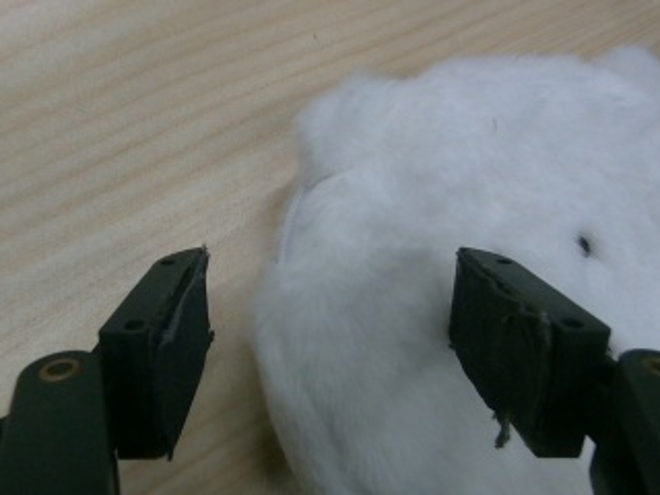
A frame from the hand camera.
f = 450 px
The real-world distance between point [469, 95] and the bear pouch at [477, 194] is approximately 38mm.
Of point [133, 166] and point [522, 67], the camera is farther from point [522, 67].
Going straight from point [430, 211] to point [104, 306] covers 85mm.
In camera coordinates, point [359, 83] has a depth of 134mm.
The range from the camera to the bear pouch at [477, 194] is 116mm.
